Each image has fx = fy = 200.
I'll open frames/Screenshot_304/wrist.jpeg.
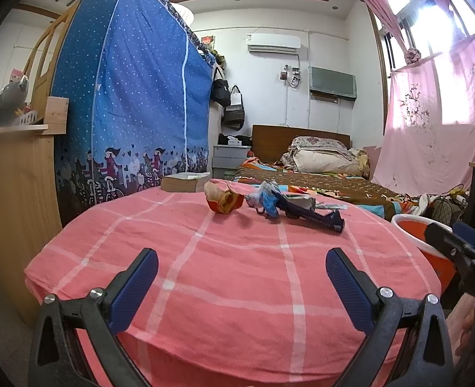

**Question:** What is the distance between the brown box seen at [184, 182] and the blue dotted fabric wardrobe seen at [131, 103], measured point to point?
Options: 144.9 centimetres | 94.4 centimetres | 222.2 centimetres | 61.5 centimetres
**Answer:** 61.5 centimetres

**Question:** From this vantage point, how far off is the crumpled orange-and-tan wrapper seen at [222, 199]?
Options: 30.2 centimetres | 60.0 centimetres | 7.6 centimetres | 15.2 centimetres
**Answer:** 30.2 centimetres

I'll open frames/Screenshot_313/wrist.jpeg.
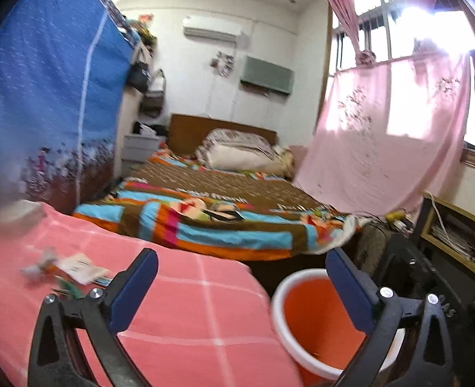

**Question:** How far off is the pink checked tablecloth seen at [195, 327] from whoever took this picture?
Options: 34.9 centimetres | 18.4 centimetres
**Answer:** 18.4 centimetres

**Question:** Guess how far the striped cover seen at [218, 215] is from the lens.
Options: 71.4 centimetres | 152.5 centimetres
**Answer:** 71.4 centimetres

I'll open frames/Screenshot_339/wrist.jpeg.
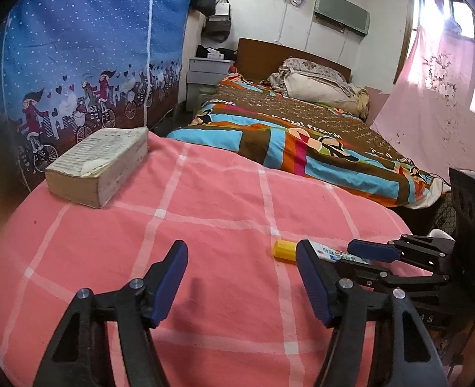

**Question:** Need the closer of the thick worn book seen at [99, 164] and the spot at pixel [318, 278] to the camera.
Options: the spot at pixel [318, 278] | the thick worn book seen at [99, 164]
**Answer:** the spot at pixel [318, 278]

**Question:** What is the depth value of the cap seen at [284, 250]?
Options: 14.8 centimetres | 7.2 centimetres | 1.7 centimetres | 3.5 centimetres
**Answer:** 14.8 centimetres

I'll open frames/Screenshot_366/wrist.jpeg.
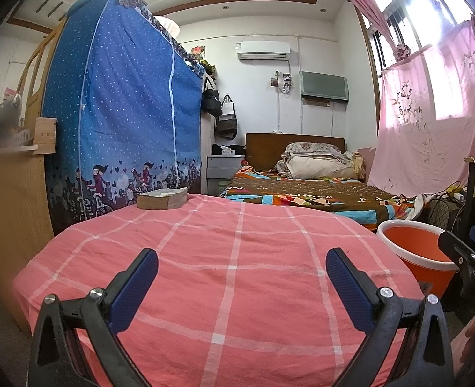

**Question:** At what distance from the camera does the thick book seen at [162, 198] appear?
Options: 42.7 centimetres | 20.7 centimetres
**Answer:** 42.7 centimetres

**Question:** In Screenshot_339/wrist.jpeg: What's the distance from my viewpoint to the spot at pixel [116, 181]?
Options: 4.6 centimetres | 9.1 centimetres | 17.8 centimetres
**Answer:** 17.8 centimetres

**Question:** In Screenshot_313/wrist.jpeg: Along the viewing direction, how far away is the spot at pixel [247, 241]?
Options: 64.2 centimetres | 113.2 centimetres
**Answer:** 64.2 centimetres

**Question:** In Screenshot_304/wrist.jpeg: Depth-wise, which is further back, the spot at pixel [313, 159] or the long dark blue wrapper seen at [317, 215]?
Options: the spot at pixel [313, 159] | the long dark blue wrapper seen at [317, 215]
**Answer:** the spot at pixel [313, 159]

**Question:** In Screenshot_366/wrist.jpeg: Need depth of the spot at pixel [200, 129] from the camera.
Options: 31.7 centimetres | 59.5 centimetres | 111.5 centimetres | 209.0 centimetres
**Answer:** 209.0 centimetres

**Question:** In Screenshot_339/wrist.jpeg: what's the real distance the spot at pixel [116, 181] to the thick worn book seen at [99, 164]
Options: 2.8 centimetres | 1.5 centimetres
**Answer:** 2.8 centimetres

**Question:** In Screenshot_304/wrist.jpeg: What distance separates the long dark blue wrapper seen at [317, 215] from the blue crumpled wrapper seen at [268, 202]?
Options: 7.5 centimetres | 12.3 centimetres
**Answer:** 7.5 centimetres

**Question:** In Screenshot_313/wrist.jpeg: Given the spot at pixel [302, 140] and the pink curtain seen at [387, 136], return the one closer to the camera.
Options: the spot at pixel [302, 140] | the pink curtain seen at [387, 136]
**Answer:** the pink curtain seen at [387, 136]

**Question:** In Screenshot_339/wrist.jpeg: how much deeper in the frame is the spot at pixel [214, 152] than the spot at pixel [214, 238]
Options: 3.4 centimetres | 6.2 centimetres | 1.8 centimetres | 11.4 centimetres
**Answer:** 11.4 centimetres

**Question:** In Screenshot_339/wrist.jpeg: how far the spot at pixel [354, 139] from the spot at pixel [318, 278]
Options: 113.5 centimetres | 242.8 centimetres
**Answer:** 113.5 centimetres

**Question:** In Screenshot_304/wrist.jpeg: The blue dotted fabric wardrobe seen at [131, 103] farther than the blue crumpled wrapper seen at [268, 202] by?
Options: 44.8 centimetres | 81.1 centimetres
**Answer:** 44.8 centimetres

